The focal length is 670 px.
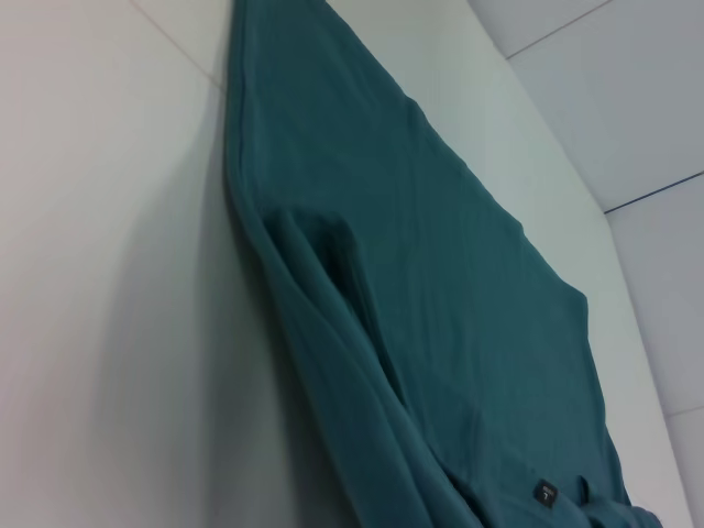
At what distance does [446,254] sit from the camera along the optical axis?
483mm

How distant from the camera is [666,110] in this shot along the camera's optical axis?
1.016 meters

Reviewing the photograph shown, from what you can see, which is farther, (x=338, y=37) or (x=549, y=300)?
(x=549, y=300)

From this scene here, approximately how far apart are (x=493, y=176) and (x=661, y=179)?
59.2 centimetres

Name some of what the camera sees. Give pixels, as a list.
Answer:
- label (545, 493)

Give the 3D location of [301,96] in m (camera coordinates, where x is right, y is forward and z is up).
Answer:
(-0.025, 0.390, 0.100)

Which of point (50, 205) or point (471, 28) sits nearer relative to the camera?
point (50, 205)

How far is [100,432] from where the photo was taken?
0.667ft

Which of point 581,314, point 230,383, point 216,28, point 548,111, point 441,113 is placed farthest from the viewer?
point 548,111

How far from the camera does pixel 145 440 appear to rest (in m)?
0.215

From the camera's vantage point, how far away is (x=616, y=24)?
907 millimetres

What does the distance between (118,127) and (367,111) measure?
238 millimetres

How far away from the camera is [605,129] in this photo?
1.048 metres

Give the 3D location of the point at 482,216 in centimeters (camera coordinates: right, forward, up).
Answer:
(12.2, 59.3, 4.6)

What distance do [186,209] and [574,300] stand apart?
56.8cm

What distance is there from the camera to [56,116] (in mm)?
234

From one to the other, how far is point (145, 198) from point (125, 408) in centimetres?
8.3

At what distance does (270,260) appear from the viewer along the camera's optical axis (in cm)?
29.0
